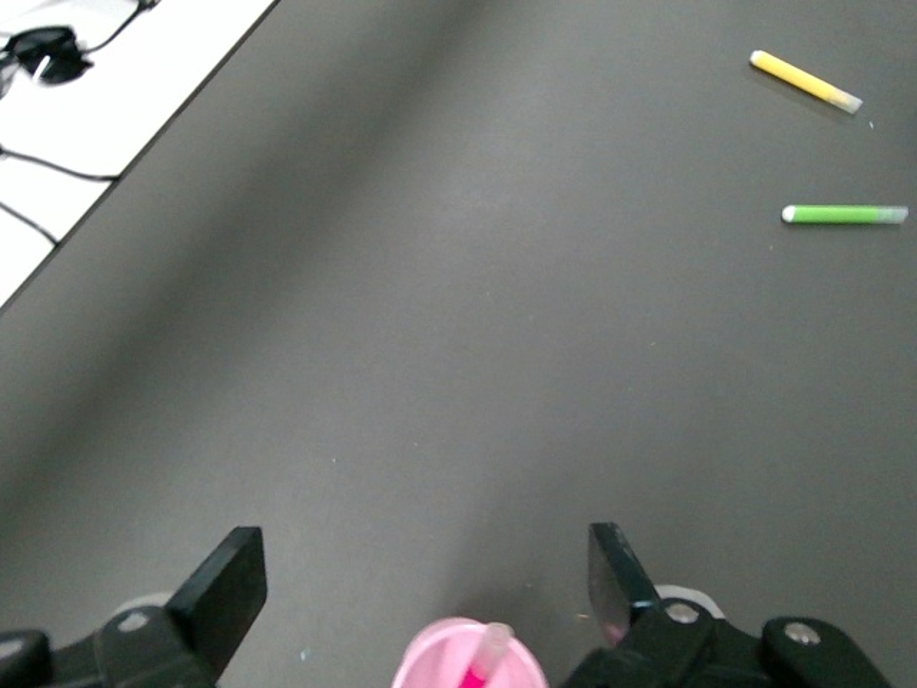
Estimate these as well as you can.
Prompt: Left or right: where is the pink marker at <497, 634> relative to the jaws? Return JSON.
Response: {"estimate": "right"}

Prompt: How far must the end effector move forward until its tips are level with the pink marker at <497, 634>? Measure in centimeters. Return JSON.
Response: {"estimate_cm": 14.8}

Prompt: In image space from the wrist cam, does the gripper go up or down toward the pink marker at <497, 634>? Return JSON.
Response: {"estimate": "down"}

